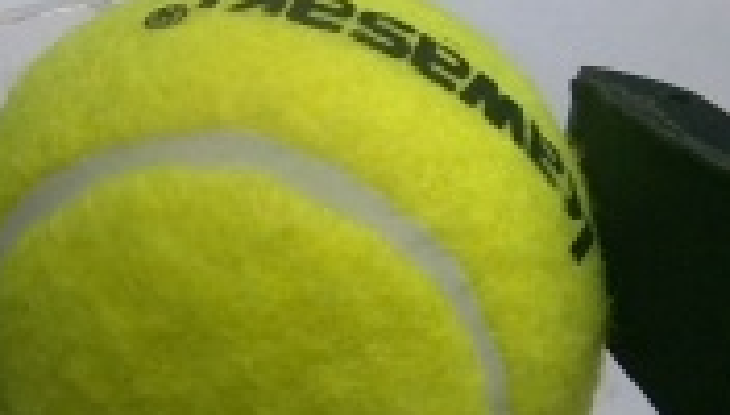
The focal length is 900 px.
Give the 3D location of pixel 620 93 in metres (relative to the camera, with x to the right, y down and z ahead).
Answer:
(0.027, -0.013, 0.105)

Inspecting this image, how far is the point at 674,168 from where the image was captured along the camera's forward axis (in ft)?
0.310

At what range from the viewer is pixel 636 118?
0.100 m

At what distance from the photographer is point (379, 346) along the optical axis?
0.074m

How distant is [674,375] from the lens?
0.312ft

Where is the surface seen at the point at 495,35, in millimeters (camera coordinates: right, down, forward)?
(52, -72, 390)

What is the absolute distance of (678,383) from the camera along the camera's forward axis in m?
0.095

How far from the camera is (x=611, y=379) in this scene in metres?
0.295

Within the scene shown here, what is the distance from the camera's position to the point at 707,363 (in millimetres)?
90

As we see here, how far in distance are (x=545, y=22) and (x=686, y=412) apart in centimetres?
32.7

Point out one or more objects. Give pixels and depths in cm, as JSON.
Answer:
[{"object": "yellow tennis ball", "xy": [284, 313], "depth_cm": 7.2}]

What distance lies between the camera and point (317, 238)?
7.1cm
